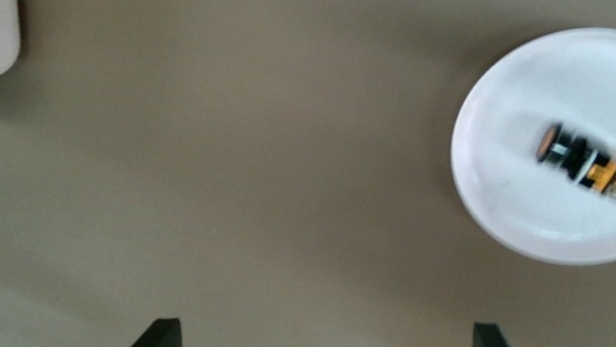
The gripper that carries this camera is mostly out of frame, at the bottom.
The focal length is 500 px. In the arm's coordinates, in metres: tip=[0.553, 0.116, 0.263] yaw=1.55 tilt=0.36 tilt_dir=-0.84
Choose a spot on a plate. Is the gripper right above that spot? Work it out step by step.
Plate: at (607, 82)
Where the gripper would land: (431, 118)
Gap right in the picture ≈ 0.124 m
Gap up in the picture ≈ 0.037 m
Picture right, in the arm's axes = (cos(yaw), sin(yaw)) = (cos(1.55), sin(1.55)) = (0.021, 1.000)
Picture up, in the arm's axes = (-sin(yaw), cos(yaw)) = (-1.000, 0.021)
Move = gap right × picture right + gap up × picture up = 0.124 × (0.021, 1.000) + 0.037 × (-1.000, 0.021) = (-0.034, 0.125) m
Goal = tip + move = (0.553, 0.116) + (-0.034, 0.125) = (0.519, 0.241) m
Length of the move = √((-0.034)² + 0.125²) = 0.130 m
Lined up (within 0.02 m)? 0.130 ≥ 0.02, so no
